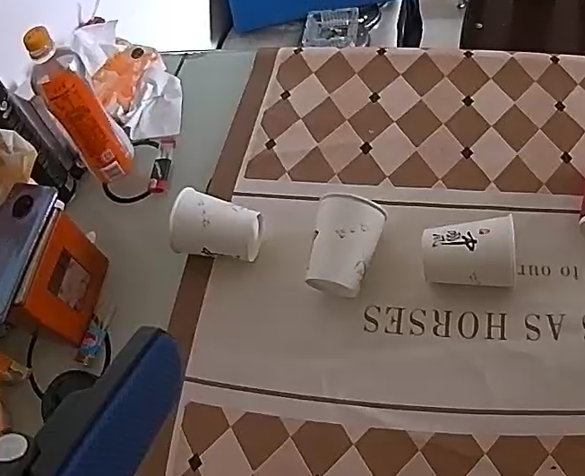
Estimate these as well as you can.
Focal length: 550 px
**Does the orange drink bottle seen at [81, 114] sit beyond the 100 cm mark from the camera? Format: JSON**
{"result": false}

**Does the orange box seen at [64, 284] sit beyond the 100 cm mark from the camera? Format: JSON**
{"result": false}

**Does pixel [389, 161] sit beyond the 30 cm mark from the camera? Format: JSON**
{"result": true}

